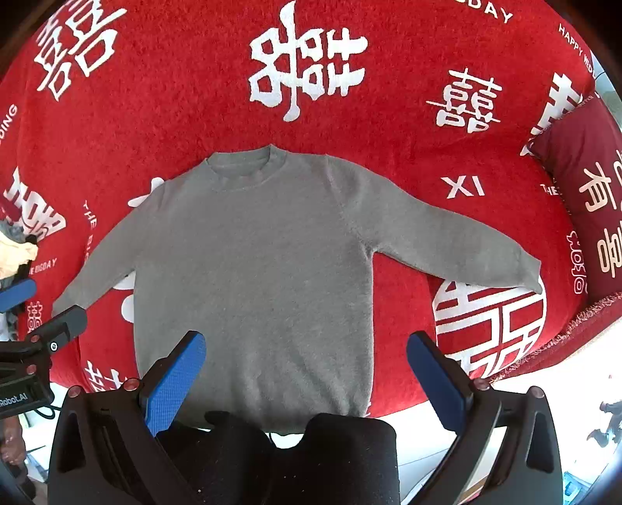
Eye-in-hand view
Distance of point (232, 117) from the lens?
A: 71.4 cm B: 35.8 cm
B
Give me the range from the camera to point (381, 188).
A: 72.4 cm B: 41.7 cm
B
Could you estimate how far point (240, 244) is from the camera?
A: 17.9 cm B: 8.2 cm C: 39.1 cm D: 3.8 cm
C
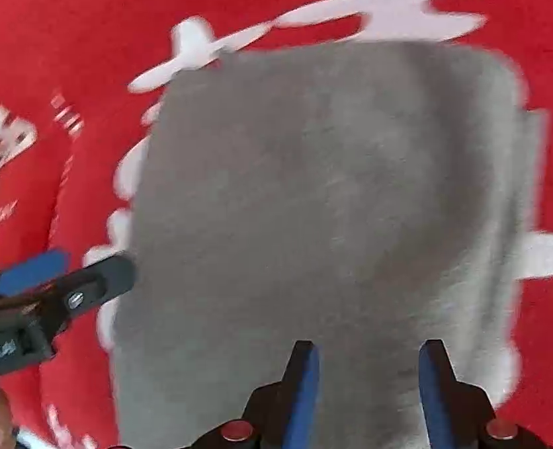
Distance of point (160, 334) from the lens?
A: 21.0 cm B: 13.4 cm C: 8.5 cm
A
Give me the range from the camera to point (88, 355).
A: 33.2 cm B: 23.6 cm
A
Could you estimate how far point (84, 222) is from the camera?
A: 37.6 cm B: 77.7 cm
A
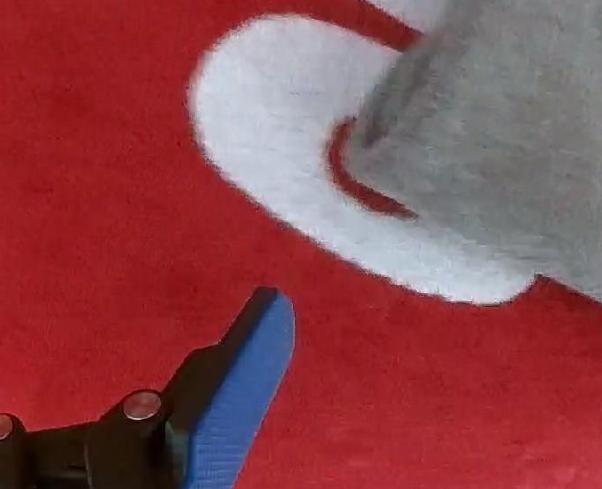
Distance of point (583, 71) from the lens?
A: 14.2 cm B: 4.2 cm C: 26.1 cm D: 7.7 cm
A
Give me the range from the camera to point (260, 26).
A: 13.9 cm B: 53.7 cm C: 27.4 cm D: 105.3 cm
A
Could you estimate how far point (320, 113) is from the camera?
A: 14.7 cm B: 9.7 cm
A
